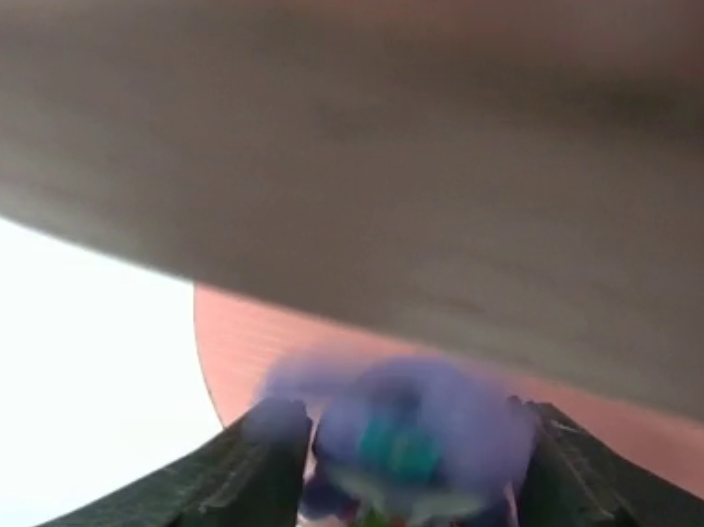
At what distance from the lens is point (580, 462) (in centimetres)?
10.0

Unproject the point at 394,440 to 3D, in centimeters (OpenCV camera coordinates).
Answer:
(0.7, 2.9, 11.8)

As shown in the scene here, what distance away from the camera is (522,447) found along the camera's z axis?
121mm

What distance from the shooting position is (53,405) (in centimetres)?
40.3

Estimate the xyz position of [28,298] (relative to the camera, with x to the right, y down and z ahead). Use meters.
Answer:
(-0.192, 0.021, 0.441)

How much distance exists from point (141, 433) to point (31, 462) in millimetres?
59

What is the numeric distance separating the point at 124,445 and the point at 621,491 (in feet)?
1.124

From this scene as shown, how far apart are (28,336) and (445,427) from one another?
369mm

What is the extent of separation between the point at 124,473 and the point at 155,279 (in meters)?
0.115

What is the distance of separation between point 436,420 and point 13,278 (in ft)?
1.301

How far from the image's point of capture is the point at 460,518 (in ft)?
0.410

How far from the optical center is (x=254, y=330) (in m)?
0.192

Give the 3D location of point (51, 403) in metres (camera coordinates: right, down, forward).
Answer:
(-0.164, 0.078, 0.404)

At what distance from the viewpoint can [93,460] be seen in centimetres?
38.4

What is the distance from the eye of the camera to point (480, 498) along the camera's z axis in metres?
0.120

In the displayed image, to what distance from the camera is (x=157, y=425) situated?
389mm

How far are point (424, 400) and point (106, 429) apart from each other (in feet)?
1.026

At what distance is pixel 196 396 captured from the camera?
39.5cm
